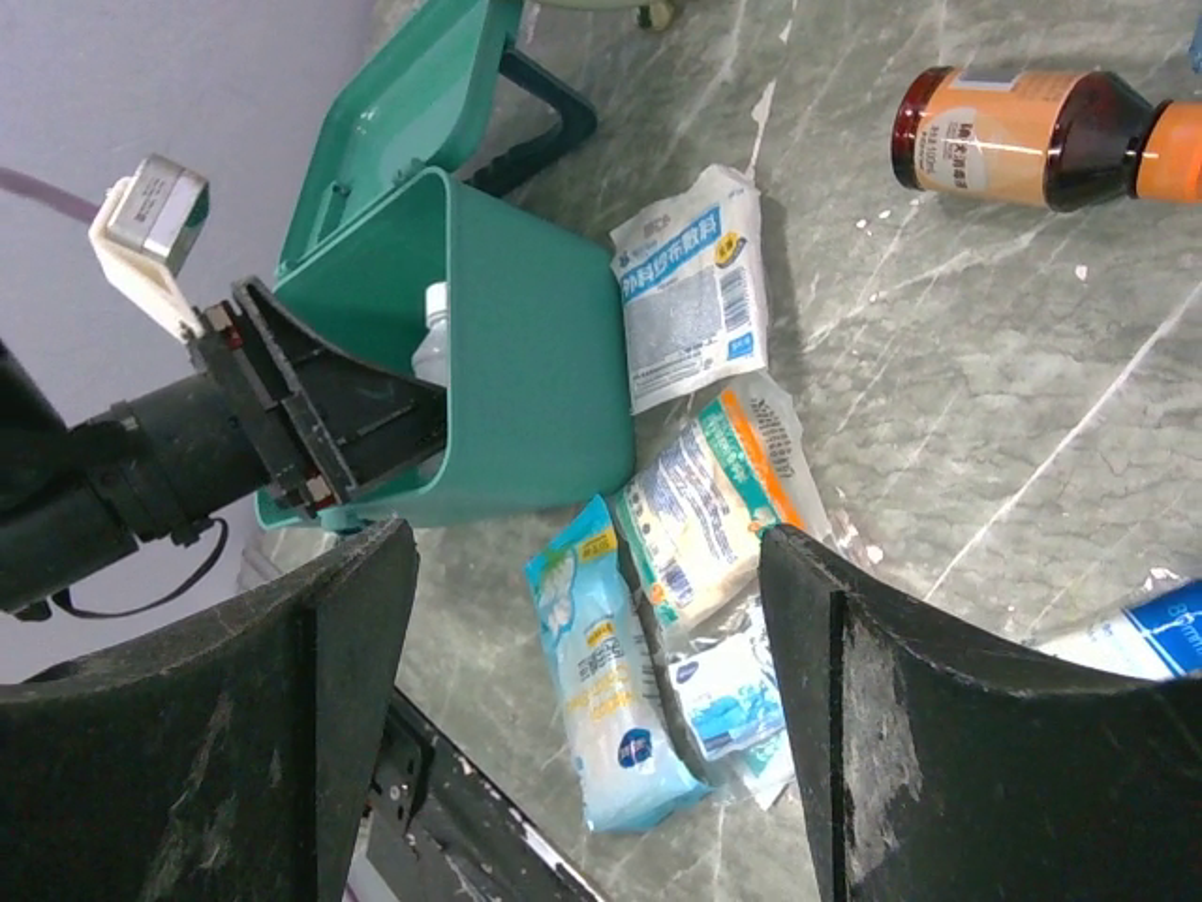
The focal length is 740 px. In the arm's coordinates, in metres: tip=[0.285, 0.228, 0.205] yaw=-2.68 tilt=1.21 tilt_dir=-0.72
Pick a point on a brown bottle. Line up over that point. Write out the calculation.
Brown bottle: pixel (1065, 141)
Spot straight below the gripper: (959, 549)
Gap right in the picture: about 0.058 m
Gap up in the picture: about 0.128 m
Picture right, in the arm's axes = (cos(yaw), sin(yaw)) = (cos(-2.68), sin(-2.68)) = (-0.895, -0.445)
Picture up, in the arm's axes = (-sin(yaw), cos(yaw)) = (0.445, -0.895)
Move = gap right * picture right + gap up * picture up = 0.058 * (-0.895, -0.445) + 0.128 * (0.445, -0.895) = (0.005, -0.140) m
New position = tip + move = (0.285, 0.228) + (0.005, -0.140) = (0.290, 0.088) m
Distance to move = sqrt(0.005^2 + (-0.140)^2) = 0.140 m
Lined up to begin with (within 0.02 m)? 0.140 >= 0.02, so no
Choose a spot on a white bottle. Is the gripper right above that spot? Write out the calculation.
White bottle: pixel (427, 352)
Spot straight below the gripper: (959, 549)
Gap right in the picture: about -0.218 m
Gap up in the picture: about 0.101 m
Picture right, in the arm's axes = (cos(yaw), sin(yaw)) = (cos(-2.68), sin(-2.68)) = (-0.895, -0.445)
Picture up, in the arm's axes = (-sin(yaw), cos(yaw)) = (0.445, -0.895)
Move = gap right * picture right + gap up * picture up = -0.218 * (-0.895, -0.445) + 0.101 * (0.445, -0.895) = (0.240, 0.007) m
New position = tip + move = (0.285, 0.228) + (0.240, 0.007) = (0.525, 0.235) m
Distance to move = sqrt(0.240^2 + 0.007^2) = 0.240 m
Lined up (within 0.02 m)? 0.240 >= 0.02, so no
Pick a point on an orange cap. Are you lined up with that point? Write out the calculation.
Orange cap: pixel (1171, 168)
Spot straight below the gripper: (959, 549)
Gap right in the picture: about 0.083 m
Gap up in the picture: about 0.113 m
Picture right, in the arm's axes = (cos(yaw), sin(yaw)) = (cos(-2.68), sin(-2.68)) = (-0.895, -0.445)
Picture up, in the arm's axes = (-sin(yaw), cos(yaw)) = (0.445, -0.895)
Move = gap right * picture right + gap up * picture up = 0.083 * (-0.895, -0.445) + 0.113 * (0.445, -0.895) = (-0.024, -0.138) m
New position = tip + move = (0.285, 0.228) + (-0.024, -0.138) = (0.261, 0.090) m
Distance to move = sqrt((-0.024)^2 + (-0.138)^2) = 0.140 m
Lined up (within 0.02 m)? 0.140 >= 0.02, so no
